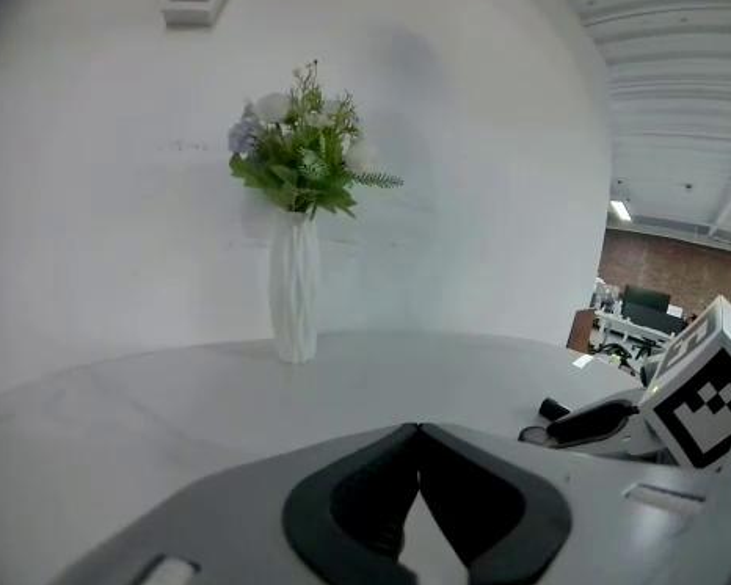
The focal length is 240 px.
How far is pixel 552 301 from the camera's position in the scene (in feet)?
2.719

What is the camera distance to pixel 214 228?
35.3 cm

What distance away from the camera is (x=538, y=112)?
561 millimetres

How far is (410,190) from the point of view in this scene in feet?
1.532

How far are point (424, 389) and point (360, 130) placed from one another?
1.090 feet

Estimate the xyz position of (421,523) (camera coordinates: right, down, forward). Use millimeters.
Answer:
(32, 167, 123)

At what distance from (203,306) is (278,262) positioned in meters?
0.178

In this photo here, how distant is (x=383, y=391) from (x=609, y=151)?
1890 millimetres

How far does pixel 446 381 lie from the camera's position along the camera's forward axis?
31.0cm

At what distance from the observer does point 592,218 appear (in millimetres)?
877

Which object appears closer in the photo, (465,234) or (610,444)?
(610,444)

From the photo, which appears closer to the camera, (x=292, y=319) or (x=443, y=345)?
(x=292, y=319)

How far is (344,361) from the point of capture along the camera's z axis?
0.360m

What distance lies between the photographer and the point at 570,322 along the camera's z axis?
0.989m

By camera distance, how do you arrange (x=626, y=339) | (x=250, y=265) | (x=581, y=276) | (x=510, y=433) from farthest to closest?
(x=626, y=339)
(x=581, y=276)
(x=250, y=265)
(x=510, y=433)

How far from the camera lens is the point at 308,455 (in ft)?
0.249

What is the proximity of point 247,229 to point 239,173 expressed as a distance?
110 mm

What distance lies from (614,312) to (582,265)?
2.446 meters

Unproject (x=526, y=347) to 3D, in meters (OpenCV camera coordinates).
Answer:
(0.352, 0.120, 0.435)

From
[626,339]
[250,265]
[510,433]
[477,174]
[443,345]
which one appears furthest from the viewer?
[626,339]

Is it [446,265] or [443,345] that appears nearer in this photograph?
[443,345]

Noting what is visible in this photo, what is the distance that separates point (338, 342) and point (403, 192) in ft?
1.062

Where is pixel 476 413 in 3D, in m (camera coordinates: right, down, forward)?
(0.128, 0.146, 0.240)
